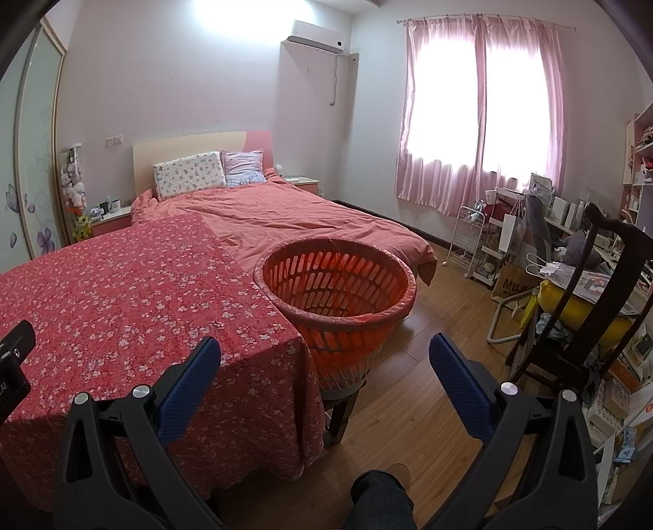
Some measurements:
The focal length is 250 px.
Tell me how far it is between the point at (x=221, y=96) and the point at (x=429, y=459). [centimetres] 300
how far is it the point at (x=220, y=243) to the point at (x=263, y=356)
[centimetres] 29
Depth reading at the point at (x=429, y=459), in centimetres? 64
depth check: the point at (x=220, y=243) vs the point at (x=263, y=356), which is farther point at (x=220, y=243)
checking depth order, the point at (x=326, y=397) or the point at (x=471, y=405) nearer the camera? point at (x=471, y=405)
